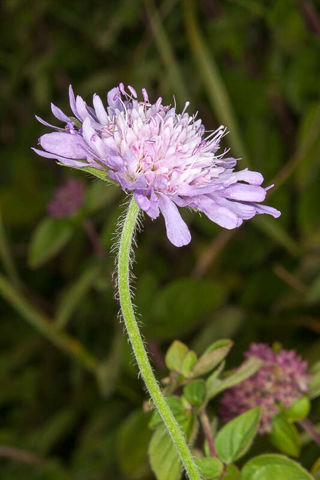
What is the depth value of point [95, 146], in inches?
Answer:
Approx. 4.7 inches.
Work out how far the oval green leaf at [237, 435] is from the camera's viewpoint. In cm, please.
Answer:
Approx. 12.8 centimeters.
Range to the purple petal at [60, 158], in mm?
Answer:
Approx. 117 millimeters.
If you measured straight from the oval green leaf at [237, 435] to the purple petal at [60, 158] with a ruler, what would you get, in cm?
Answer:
Approx. 5.1 centimeters.
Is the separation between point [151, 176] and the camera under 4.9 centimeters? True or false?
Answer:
False.
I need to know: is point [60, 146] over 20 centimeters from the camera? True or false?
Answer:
False.
